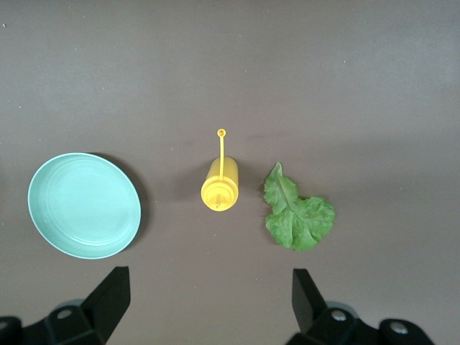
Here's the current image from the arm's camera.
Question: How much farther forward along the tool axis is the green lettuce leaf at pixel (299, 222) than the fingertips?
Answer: 328 millimetres forward.

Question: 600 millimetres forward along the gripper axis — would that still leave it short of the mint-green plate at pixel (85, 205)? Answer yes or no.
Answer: No

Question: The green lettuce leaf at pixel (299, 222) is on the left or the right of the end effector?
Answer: Right!

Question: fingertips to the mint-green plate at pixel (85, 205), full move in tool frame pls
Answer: The hand-frame displacement from the fingertips to the mint-green plate at pixel (85, 205) is 252 millimetres to the left, 37 millimetres down and 339 millimetres forward.

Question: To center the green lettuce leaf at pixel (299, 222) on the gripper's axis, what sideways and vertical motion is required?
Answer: It's 135 millimetres to the right and 66 millimetres down in the gripper's frame.

